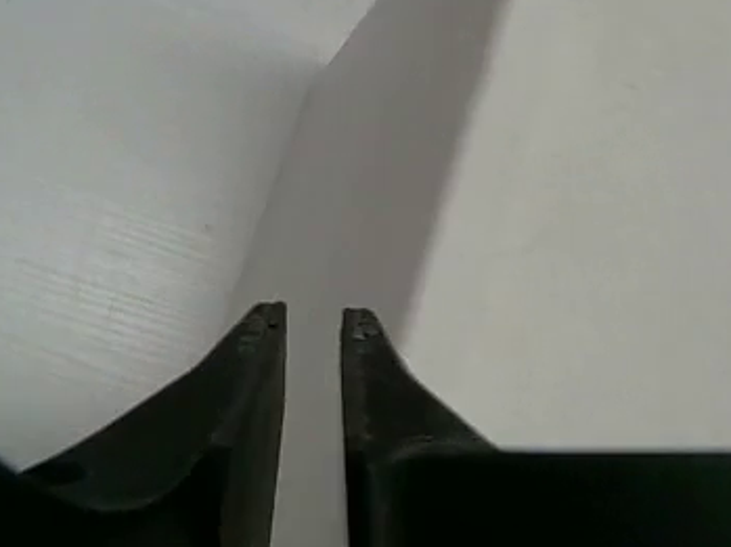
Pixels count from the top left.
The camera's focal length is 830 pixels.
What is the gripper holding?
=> Nothing
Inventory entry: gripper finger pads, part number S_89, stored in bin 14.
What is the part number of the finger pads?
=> The part number of the finger pads is S_89.
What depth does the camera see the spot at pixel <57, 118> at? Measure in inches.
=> around 16.5 inches
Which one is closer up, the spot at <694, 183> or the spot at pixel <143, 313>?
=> the spot at <694, 183>
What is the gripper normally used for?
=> It is used for grasping and moving objects.
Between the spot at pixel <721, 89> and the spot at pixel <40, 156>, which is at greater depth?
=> the spot at pixel <40, 156>
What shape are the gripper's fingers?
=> Tapered, narrowing toward the tips
